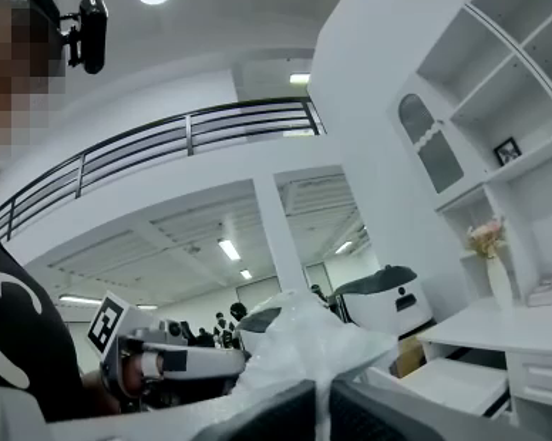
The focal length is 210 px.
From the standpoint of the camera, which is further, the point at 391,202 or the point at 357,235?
the point at 357,235

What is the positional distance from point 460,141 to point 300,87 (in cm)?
340.8

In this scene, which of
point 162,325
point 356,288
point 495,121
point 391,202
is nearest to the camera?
point 162,325

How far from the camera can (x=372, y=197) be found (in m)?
2.031

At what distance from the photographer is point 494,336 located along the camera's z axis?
14.42 inches

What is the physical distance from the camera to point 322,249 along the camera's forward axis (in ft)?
14.790

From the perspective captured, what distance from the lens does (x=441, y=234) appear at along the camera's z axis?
3.886ft

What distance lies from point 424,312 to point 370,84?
1919mm

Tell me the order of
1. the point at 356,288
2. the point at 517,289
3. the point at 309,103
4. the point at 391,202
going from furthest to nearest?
the point at 309,103 > the point at 391,202 > the point at 356,288 > the point at 517,289

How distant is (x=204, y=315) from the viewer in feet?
16.070

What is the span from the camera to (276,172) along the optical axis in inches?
95.55

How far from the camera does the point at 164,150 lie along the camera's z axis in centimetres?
278.1

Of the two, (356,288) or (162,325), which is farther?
(356,288)

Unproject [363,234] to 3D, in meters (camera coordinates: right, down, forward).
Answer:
(1.806, 0.235, 4.240)

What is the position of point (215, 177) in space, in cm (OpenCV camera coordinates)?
(-64.1, -46.6, 236.3)

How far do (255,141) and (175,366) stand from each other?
3.025 metres

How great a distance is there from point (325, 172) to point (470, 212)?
1.857 m

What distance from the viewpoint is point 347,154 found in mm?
2377

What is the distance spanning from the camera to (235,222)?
3.701 m

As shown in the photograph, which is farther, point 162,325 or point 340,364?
point 162,325

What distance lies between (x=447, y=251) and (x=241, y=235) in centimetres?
351.2

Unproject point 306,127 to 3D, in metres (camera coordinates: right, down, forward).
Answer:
(0.395, -1.342, 3.068)

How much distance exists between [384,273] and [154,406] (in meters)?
1.338
